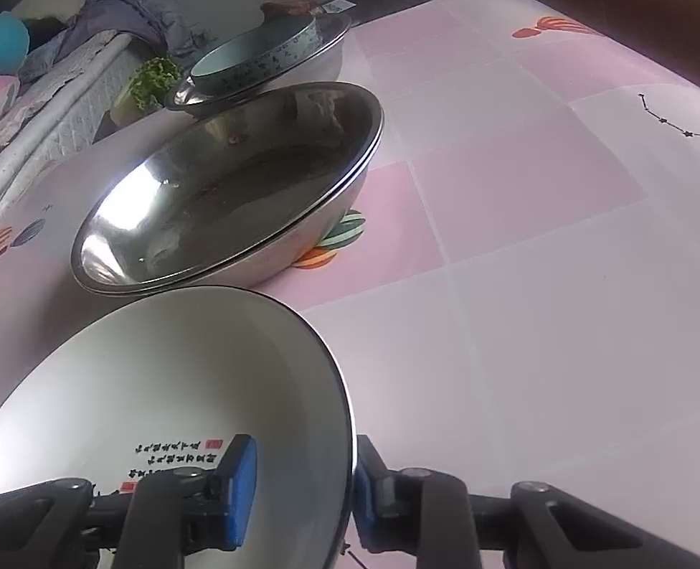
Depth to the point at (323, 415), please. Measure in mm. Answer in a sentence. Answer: The distance from the camera to the point at (323, 415) comes out to 145 millimeters.
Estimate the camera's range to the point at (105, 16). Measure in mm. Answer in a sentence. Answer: Measured from the camera, the point at (105, 16) is 1350 millimeters away.
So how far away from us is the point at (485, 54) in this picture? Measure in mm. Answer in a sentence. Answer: The point at (485, 54) appears at a camera distance of 380 millimeters.
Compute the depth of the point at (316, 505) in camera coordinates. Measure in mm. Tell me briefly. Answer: The point at (316, 505) is at a depth of 129 millimeters.
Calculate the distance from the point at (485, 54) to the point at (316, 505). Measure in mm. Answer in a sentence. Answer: Measured in 3D, the distance from the point at (485, 54) to the point at (316, 505) is 361 millimeters.
